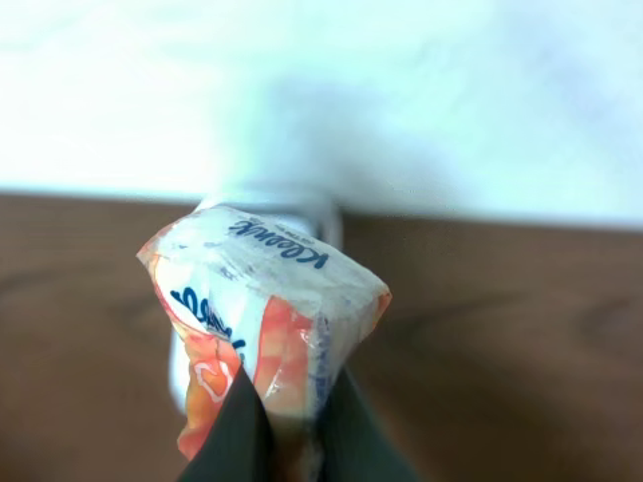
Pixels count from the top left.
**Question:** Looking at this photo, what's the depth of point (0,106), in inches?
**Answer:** 10.0 inches

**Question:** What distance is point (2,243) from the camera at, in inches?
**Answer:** 12.9 inches

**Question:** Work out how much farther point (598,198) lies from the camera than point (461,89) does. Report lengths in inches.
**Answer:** 3.3 inches

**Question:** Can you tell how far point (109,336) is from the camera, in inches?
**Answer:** 11.7 inches

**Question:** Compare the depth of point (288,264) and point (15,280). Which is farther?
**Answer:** point (15,280)

